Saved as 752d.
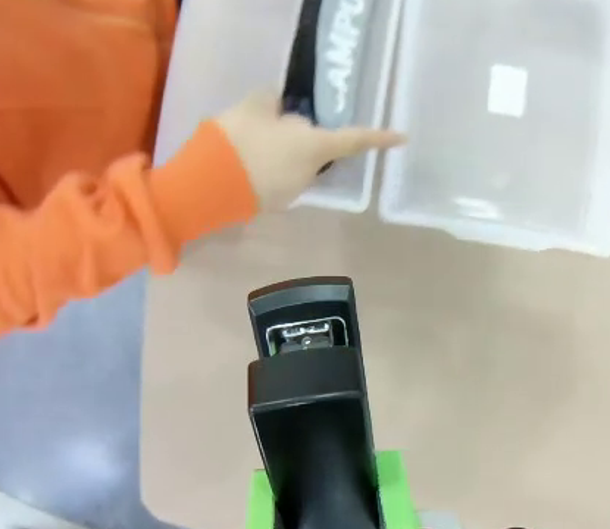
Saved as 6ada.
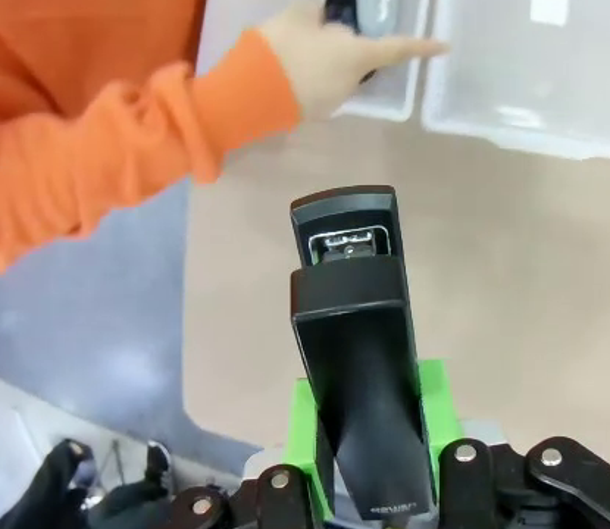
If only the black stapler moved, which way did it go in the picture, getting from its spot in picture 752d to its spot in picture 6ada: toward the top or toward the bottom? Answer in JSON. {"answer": "toward the top"}
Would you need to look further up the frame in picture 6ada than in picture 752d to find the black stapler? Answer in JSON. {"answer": "yes"}
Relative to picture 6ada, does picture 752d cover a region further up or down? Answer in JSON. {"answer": "up"}
